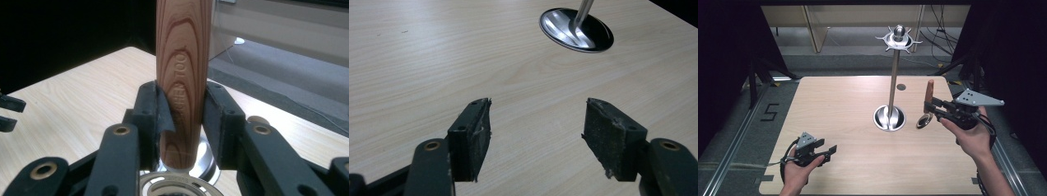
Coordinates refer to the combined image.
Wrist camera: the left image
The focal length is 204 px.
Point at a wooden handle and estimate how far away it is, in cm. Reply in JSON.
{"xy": [183, 70], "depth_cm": 9.1}
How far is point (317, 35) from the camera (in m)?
1.23
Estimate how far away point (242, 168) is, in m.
0.07
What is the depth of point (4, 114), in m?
0.48
